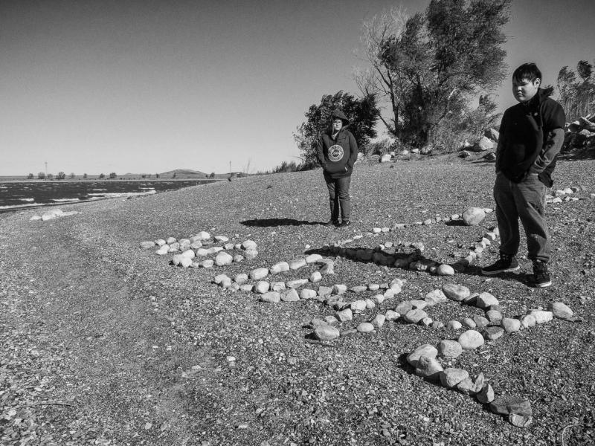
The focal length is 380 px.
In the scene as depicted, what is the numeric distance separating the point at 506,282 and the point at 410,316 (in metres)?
1.41

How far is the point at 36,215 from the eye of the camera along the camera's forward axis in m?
14.0

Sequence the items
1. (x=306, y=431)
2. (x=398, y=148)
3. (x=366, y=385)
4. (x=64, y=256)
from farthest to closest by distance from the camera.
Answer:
(x=398, y=148)
(x=64, y=256)
(x=366, y=385)
(x=306, y=431)

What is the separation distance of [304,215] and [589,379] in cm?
645

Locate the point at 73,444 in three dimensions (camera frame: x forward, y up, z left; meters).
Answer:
(2.25, -1.30, 1.31)

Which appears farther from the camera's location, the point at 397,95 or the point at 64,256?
the point at 397,95

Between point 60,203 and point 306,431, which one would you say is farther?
point 60,203

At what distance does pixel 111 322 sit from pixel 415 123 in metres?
22.1

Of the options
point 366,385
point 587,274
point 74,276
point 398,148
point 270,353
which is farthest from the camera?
point 398,148

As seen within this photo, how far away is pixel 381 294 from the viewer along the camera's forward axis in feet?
13.9

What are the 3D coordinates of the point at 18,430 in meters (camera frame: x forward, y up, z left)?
(2.36, -1.28, 1.72)

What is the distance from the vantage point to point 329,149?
276 inches

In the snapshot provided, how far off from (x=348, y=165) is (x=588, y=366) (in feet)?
15.9

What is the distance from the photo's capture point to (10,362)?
3191 millimetres

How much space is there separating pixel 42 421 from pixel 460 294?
12.0 ft

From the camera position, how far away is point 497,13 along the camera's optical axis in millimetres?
21656

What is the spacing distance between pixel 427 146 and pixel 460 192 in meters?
13.4

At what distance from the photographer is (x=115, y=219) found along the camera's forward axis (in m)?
11.0

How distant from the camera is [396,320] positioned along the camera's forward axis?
146 inches

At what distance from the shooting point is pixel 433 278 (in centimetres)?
465

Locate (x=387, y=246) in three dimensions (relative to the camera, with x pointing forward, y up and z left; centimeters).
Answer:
(584, -36, -136)

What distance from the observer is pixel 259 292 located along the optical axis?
15.2ft
